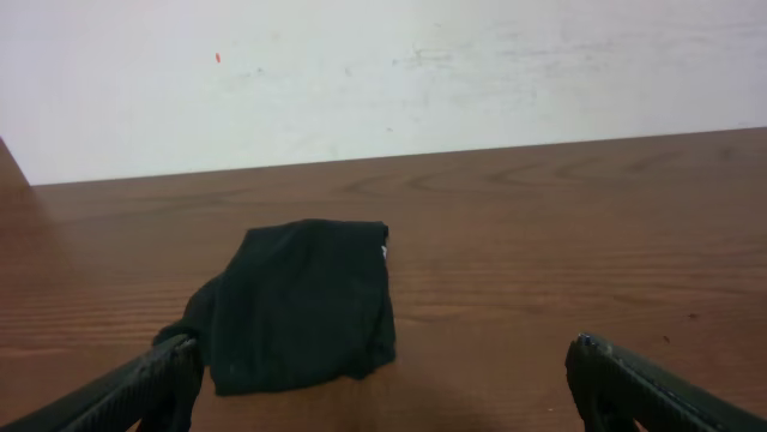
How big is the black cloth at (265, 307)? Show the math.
Real size ≈ 16.8 cm
Opposite edges: (185, 314), (388, 297)
Size in pixels = √((388 − 185)² + (314 − 297)²) = 204 px
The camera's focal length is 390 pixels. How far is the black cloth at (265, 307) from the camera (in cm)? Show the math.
Distance from the camera = focal length × real size ÷ size in pixels = 390 × 16.8 ÷ 204 = 32.1 cm
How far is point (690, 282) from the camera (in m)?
0.336
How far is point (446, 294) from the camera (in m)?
0.343
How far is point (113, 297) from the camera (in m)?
0.367
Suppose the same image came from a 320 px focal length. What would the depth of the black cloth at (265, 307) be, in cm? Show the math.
Distance from the camera = focal length × real size ÷ size in pixels = 320 × 16.8 ÷ 204 = 26.4 cm
